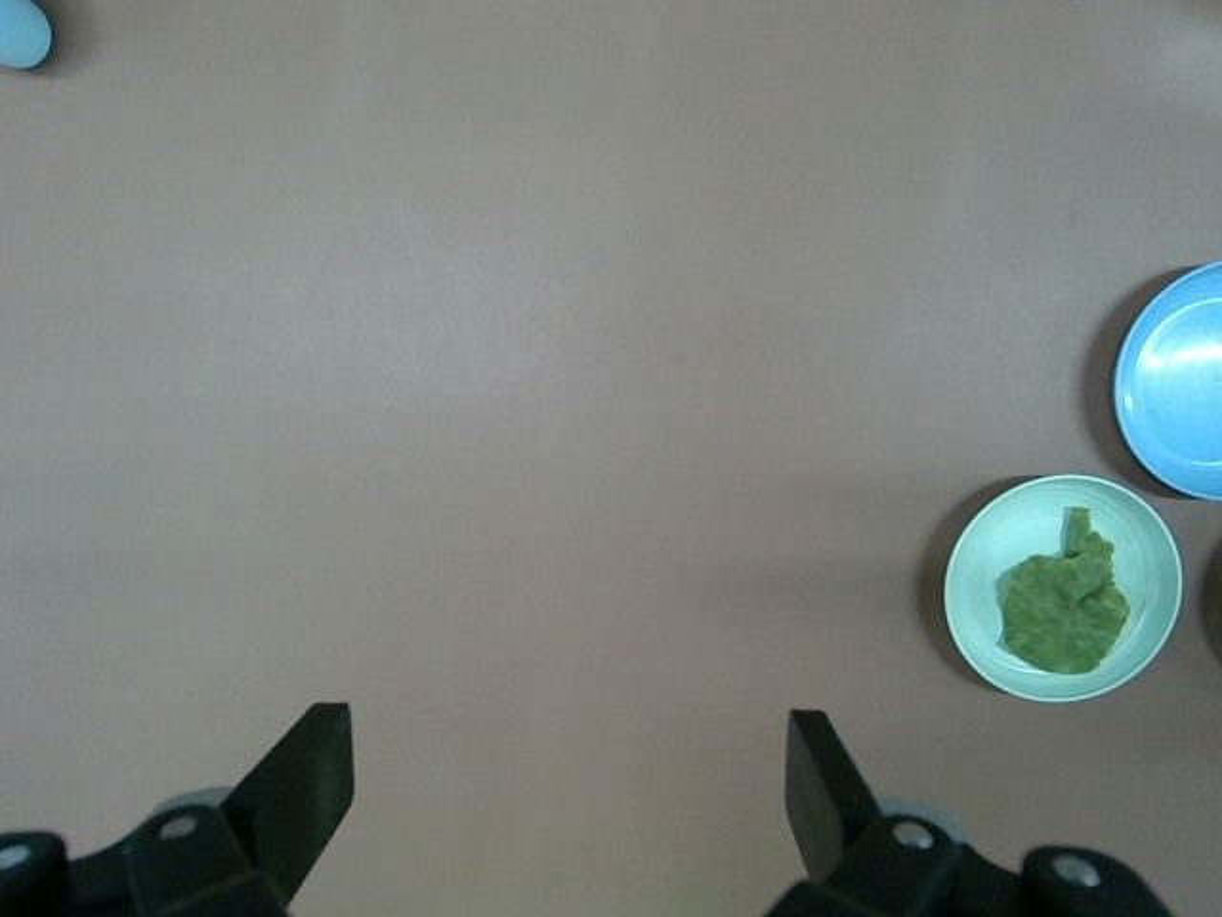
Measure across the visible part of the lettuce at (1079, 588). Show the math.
True span ≈ 12.1 cm
Edges: (1016, 656), (1114, 552)
Apparent span = √((1114 − 1016)² + (656 − 552)²) = 143 px
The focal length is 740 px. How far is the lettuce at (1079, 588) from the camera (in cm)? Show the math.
Distance = focal length × true span / apparent span = 740 × 12.1 / 143 = 62.6 cm
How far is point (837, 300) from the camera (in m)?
0.633
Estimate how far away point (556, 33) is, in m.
0.619
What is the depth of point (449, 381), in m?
0.653
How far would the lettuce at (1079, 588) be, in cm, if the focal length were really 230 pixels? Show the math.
Distance = focal length × true span / apparent span = 230 × 12.1 / 143 = 19.5 cm
